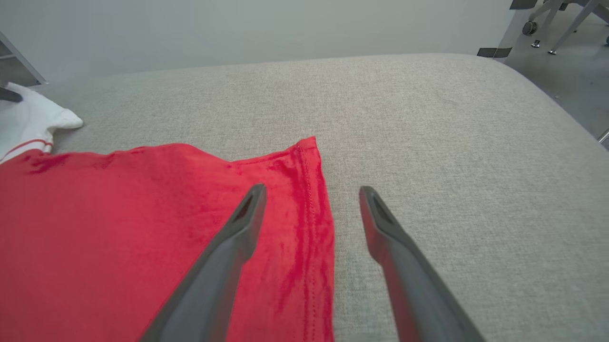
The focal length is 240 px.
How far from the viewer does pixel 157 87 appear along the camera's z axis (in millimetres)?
303

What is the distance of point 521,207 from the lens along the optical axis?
162 millimetres

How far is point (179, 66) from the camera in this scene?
0.570 metres

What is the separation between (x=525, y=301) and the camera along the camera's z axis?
0.126 m

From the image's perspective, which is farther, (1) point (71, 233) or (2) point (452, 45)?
(2) point (452, 45)

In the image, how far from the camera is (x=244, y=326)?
12.5 cm

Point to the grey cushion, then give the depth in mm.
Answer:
(428, 142), 206 mm

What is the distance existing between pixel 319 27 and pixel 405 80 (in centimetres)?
28.2

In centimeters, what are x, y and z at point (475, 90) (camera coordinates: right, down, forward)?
(19.8, -9.1, 26.1)

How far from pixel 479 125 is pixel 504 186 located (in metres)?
0.074

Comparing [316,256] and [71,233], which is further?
[71,233]

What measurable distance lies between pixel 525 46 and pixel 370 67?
1.458 m

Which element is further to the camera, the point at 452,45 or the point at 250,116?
the point at 452,45

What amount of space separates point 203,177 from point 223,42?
1.504 feet

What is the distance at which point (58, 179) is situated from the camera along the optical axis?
0.199 metres

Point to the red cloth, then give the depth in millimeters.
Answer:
[118,228], 166 millimeters

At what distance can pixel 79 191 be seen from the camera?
0.190 meters

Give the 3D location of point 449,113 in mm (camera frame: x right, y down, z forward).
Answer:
(149, -58, 234)

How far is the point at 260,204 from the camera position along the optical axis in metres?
0.094
